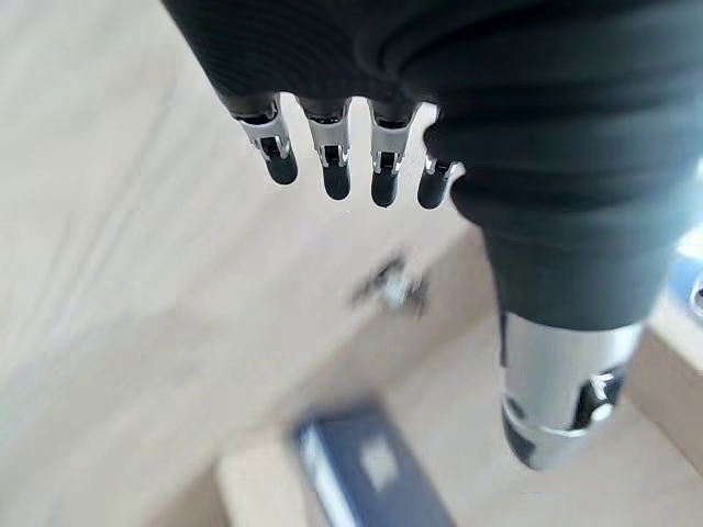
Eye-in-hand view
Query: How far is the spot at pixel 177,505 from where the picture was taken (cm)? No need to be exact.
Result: Close to 37 centimeters.
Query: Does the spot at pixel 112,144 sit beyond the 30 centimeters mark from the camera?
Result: no
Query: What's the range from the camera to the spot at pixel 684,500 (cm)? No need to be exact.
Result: Somewhere near 40 centimeters.
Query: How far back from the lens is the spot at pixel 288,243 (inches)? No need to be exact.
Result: It's about 9 inches away.
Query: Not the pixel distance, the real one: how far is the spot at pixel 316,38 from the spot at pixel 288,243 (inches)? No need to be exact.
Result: About 6 inches, straight-line.
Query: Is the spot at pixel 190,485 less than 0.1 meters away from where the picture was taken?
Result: no
